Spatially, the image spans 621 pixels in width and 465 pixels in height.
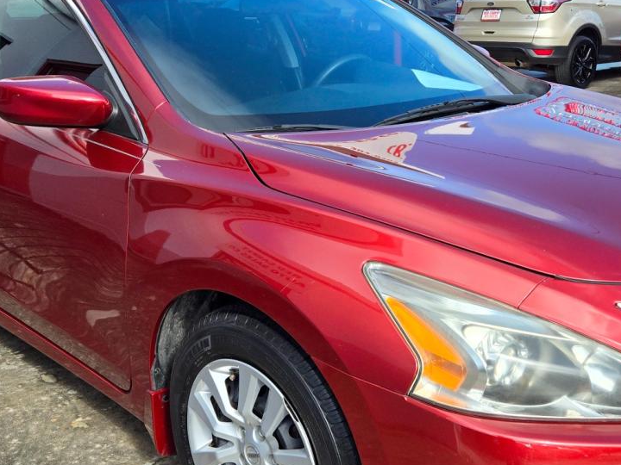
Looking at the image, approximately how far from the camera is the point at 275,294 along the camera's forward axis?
181cm

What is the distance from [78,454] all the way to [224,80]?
131cm

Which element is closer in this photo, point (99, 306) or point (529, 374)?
point (529, 374)

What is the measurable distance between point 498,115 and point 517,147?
359 millimetres

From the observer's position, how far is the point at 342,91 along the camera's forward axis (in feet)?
8.39

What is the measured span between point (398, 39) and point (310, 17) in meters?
0.33

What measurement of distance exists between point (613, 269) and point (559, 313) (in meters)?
0.16

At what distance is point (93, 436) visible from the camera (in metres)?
2.88

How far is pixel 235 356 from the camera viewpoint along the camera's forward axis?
6.48ft

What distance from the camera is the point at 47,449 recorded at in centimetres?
280

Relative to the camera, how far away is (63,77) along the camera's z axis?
97.4 inches

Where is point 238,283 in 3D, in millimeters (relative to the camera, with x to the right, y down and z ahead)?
(-161, 116, 1910)

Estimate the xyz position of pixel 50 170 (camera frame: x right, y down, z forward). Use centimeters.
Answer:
(-77, -19, 255)

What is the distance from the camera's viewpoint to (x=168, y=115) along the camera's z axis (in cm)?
225

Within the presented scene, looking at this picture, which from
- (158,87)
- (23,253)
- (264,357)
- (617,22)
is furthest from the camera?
(617,22)

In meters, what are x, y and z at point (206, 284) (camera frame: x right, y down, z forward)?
(-0.25, 0.12, 2.02)

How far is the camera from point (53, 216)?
2.55 metres

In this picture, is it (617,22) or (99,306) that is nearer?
(99,306)

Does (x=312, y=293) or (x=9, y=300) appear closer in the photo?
(x=312, y=293)

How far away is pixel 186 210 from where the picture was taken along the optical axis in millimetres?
2085

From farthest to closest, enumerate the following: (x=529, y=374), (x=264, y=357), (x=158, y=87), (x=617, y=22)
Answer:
(x=617, y=22), (x=158, y=87), (x=264, y=357), (x=529, y=374)

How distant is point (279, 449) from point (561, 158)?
100 cm

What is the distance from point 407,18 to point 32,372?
2.02 m
